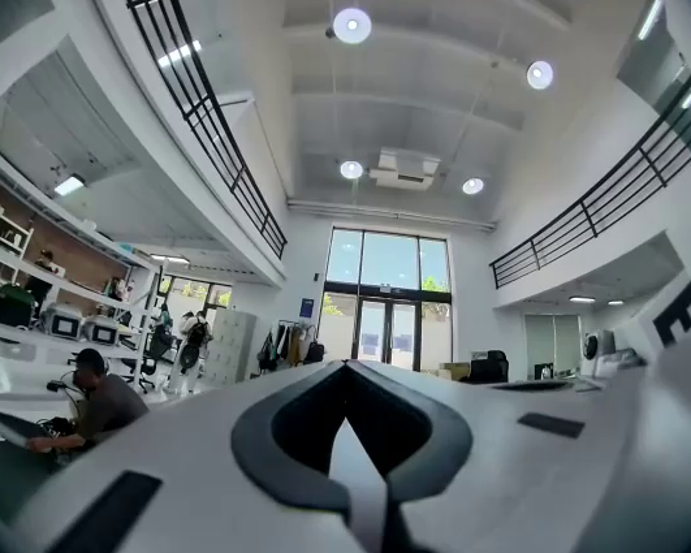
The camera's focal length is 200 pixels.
Query: What is the distance between the camera and the spot at column 454, row 100? In m, please.
Result: 3.00 m
Query: What is the distance between the camera and the spot at column 255, row 223? In m, please.
Result: 3.70 m
Query: What is the distance between the camera and the spot at column 497, row 280? In m, please.
Result: 4.81 m
Query: What is the distance between the camera and the spot at column 454, row 193? In m, please.
Result: 5.45 m
Query: What is the distance between the camera and the spot at column 286, row 204? In m, please.
Result: 5.27 m
Query: What is the distance between the camera and the spot at column 335, row 258? In m, please.
Result: 5.48 m
